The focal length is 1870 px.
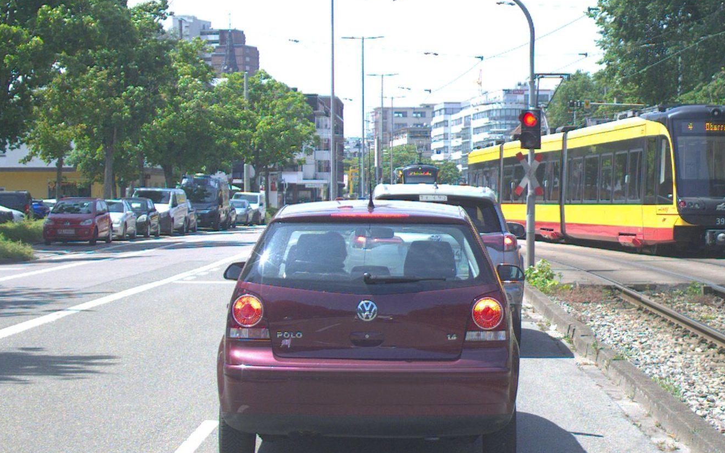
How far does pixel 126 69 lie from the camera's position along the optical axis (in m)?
69.3

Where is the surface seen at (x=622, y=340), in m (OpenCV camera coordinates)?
(2.71, 1.18, 19.44)

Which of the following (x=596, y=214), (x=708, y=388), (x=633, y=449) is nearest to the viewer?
(x=633, y=449)

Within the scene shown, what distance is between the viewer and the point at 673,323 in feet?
73.1

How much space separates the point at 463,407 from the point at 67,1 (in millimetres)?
48415

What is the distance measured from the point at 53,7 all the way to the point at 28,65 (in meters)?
4.04

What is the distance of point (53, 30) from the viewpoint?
2173 inches

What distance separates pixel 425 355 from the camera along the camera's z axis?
959 cm

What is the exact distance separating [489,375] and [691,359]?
8.50 meters

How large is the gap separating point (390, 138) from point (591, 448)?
62.5 metres

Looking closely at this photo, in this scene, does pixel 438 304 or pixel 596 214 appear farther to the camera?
pixel 596 214

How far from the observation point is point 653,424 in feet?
42.0

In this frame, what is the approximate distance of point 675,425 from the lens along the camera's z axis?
1269 centimetres

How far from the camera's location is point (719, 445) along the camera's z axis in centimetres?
1089

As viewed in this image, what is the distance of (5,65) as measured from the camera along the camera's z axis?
54750mm

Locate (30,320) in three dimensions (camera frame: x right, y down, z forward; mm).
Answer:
(-3827, 1079, 21725)

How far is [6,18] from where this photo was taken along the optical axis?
56.8 meters

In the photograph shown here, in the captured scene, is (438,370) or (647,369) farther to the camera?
(647,369)

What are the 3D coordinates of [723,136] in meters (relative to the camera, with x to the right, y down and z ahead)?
(8.38, -2.07, 43.24)

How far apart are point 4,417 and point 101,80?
57228 millimetres

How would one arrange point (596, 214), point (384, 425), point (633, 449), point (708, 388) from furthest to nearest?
point (596, 214), point (708, 388), point (633, 449), point (384, 425)

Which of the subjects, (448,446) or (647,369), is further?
(647,369)

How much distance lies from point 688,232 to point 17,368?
90.3 feet
